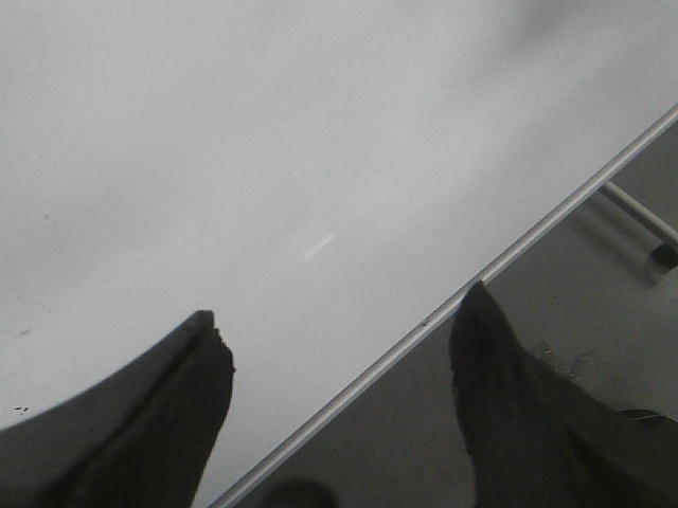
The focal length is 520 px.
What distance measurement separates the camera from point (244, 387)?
1.293ft

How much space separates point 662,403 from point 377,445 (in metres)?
0.59

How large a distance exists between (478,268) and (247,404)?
233 millimetres

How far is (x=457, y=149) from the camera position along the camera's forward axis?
0.41 meters

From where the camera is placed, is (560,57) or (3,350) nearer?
(3,350)

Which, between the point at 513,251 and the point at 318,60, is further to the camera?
the point at 513,251

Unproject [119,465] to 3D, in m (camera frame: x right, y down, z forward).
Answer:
(-0.029, 0.031, 0.070)

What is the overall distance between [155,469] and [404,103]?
1.076 feet

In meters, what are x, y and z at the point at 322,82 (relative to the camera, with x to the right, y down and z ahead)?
(-0.011, -0.097, 0.340)

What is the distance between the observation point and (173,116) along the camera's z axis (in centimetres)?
30.3

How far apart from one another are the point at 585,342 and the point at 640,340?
0.11 m

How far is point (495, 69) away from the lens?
40.0 centimetres

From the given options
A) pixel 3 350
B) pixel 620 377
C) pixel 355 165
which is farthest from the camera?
pixel 620 377

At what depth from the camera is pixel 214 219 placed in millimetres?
337

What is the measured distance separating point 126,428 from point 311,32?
0.29 metres

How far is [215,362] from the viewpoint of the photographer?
4.26 inches

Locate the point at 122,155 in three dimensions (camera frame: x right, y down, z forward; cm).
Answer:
(-12.4, -4.3, 29.8)

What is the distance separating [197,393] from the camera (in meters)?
0.10

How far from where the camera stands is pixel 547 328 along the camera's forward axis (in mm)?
1168

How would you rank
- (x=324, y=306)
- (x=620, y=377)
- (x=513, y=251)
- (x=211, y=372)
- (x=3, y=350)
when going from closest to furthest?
1. (x=211, y=372)
2. (x=3, y=350)
3. (x=324, y=306)
4. (x=513, y=251)
5. (x=620, y=377)

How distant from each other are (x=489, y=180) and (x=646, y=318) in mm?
920

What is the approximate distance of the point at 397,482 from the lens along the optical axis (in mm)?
983

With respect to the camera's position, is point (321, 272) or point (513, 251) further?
point (513, 251)
